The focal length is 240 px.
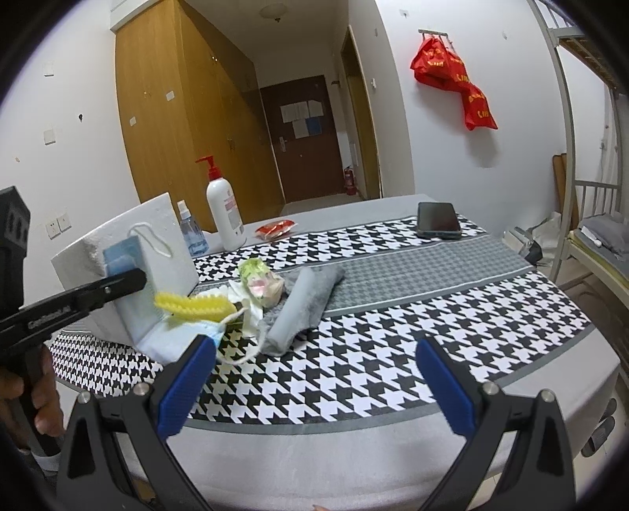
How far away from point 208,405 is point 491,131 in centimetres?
176.9

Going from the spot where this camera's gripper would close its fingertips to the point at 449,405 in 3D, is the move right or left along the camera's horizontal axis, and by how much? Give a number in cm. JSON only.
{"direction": "right", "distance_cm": 4.9}

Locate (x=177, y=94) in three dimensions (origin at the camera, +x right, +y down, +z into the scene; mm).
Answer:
(-874, -1107, 1050)

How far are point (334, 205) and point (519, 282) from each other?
3245 mm

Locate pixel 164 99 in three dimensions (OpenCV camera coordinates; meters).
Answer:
(-0.984, -1.103, 1.054)

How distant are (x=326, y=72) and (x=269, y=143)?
1.535 meters

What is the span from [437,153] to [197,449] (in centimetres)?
151.5

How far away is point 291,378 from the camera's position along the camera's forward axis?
188 millimetres

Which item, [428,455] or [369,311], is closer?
[428,455]

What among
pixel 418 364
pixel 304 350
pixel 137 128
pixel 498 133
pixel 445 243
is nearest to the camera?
pixel 418 364

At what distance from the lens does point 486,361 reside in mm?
151

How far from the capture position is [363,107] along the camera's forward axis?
2244mm

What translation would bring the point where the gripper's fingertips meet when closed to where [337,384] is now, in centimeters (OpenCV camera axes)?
(1.7, 5.6, 4.5)

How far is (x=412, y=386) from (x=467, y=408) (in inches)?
4.32

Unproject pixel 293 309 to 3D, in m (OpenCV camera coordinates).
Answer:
(-0.021, 0.041, 0.230)

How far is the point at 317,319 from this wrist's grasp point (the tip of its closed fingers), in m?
0.108

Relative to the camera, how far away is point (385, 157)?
1.708 meters

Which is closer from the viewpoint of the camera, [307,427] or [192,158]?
[307,427]

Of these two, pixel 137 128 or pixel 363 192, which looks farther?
pixel 363 192

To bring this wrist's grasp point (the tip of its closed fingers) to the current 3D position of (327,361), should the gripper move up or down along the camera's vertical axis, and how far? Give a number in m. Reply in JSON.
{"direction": "down", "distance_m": 0.044}

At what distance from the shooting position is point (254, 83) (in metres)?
2.785

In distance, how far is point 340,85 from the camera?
2.703 meters

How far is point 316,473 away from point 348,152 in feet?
13.133

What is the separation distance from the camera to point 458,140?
1088 millimetres

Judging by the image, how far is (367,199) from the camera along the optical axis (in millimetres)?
2907

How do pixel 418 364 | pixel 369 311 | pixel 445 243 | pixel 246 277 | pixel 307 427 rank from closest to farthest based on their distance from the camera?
pixel 418 364, pixel 307 427, pixel 369 311, pixel 246 277, pixel 445 243

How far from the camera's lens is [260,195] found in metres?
2.625
